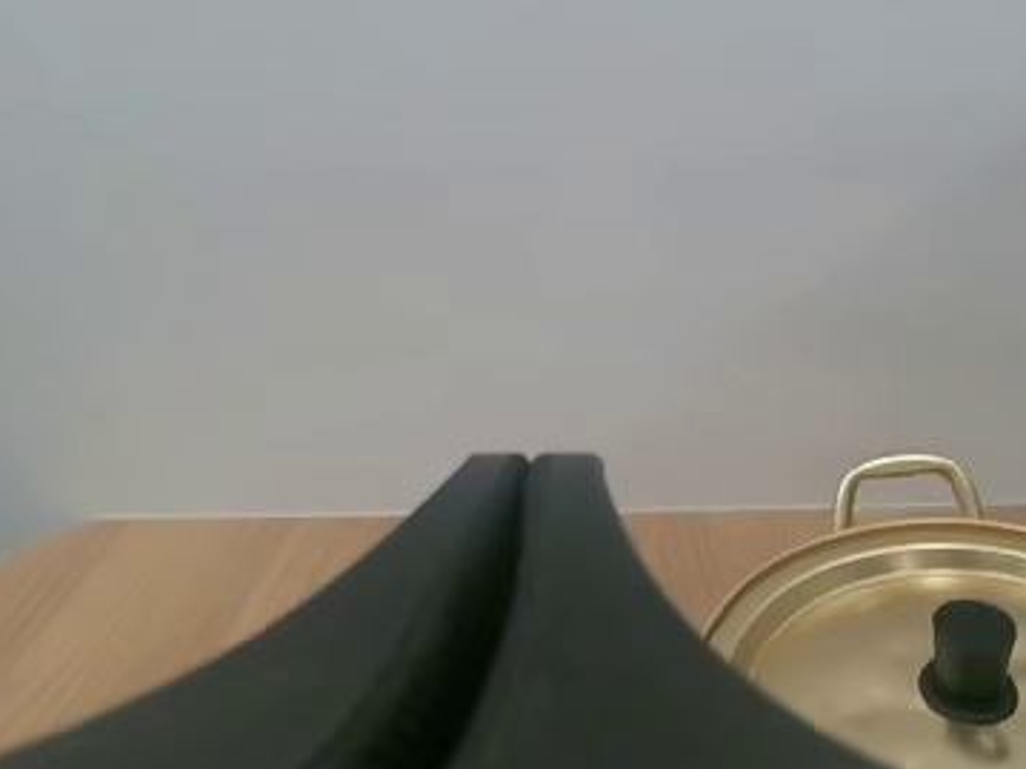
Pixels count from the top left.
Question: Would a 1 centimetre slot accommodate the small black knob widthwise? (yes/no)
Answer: No

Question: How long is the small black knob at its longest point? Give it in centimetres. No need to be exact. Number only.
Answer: 3

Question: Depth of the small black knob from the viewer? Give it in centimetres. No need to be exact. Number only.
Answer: 31

